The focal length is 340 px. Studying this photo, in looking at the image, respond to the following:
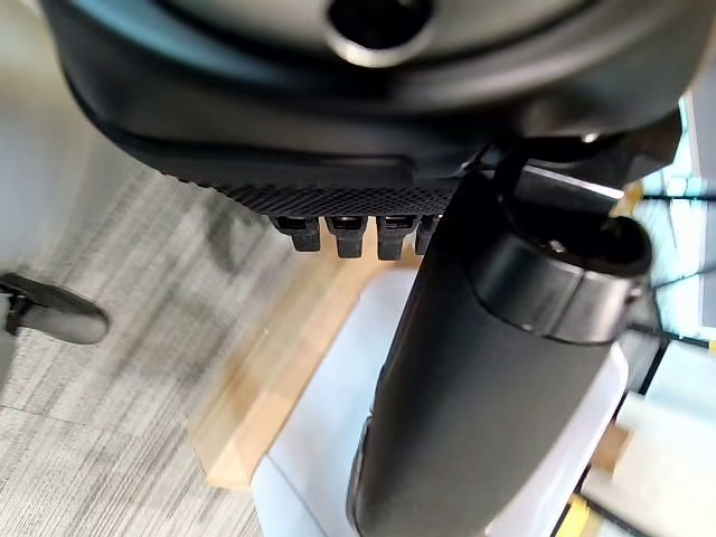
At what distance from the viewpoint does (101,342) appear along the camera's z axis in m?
0.530

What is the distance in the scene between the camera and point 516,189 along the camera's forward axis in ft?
0.176

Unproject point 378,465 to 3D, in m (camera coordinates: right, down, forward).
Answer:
(0.001, 0.042, 0.077)

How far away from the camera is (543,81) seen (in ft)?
0.137

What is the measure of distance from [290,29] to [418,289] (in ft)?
0.148

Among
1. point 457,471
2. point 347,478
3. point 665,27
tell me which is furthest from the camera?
point 347,478

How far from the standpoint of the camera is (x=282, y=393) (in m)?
0.538

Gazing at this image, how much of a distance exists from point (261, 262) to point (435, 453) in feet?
2.023

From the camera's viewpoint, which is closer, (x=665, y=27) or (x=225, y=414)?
(x=665, y=27)

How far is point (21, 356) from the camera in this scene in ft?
1.573

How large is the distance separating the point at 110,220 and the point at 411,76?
61.3 cm

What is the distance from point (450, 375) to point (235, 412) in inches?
22.23

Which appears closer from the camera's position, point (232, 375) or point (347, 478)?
point (347, 478)

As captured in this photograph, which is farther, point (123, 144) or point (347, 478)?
point (347, 478)

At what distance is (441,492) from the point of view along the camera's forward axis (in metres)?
0.071

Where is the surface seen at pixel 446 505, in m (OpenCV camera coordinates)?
(0.015, 0.048, 0.073)

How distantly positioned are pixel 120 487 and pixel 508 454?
2.538 feet

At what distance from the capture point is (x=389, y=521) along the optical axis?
0.259 ft

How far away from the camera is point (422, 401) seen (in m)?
0.065

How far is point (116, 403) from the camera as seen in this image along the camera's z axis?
1.831 ft

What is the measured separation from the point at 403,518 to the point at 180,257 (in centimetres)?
59.5

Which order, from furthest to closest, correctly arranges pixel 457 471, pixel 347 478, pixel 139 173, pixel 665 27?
pixel 139 173 → pixel 347 478 → pixel 457 471 → pixel 665 27

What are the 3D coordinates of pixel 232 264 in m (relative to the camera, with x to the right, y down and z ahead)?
(-0.258, -0.032, 0.609)
